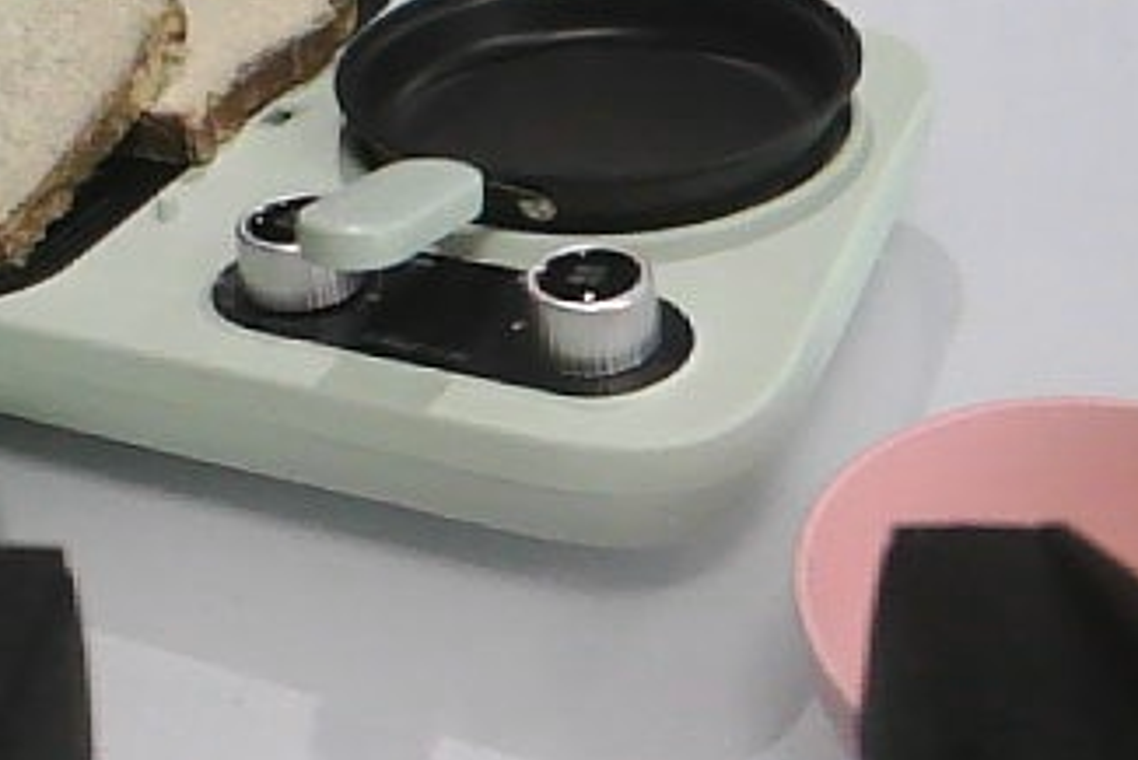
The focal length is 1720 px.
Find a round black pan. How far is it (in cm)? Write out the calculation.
Location: (621, 92)
Edges: (337, 94), (849, 94)
Size in the image = 849 − 337 = 512 px
Real size ≈ 15.7 cm
Depth = focal length × real size ÷ size in the image = 1720 × 15.7 ÷ 512 = 52.7 cm
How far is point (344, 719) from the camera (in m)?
0.41
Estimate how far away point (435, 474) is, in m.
0.42
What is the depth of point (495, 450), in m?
0.41
